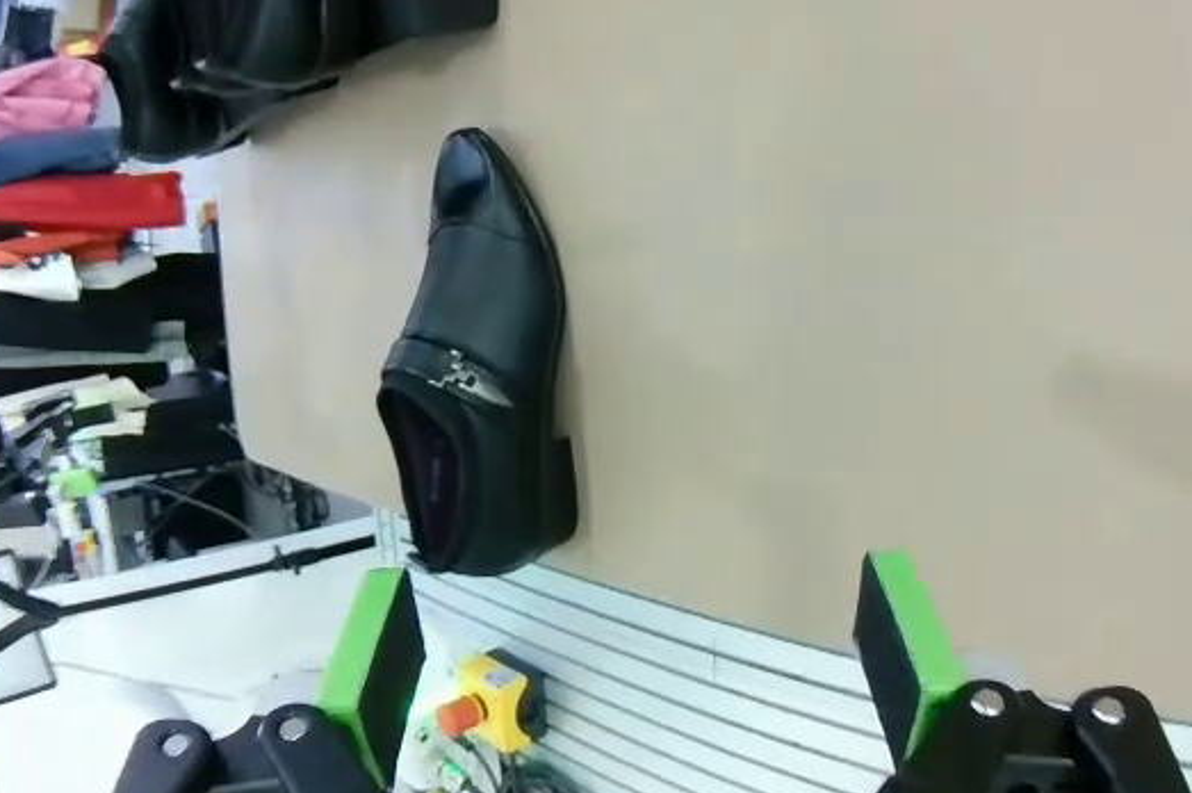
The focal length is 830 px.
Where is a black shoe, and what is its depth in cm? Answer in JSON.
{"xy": [466, 404], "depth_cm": 45.4}
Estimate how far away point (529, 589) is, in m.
0.782
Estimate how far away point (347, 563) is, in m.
1.178
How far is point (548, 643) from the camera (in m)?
0.772
